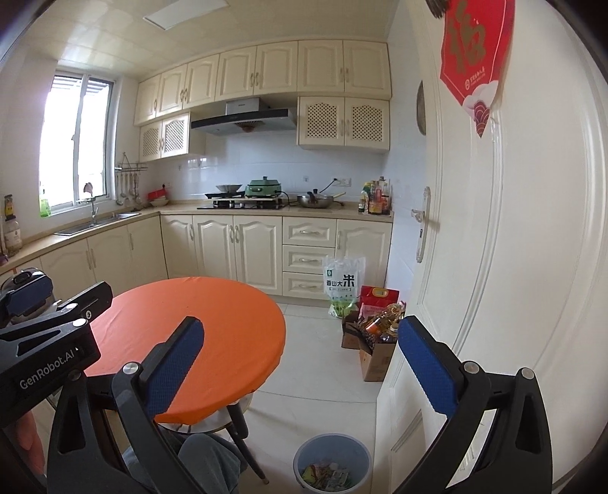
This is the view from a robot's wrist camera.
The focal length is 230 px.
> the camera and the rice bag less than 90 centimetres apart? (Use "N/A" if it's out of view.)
no
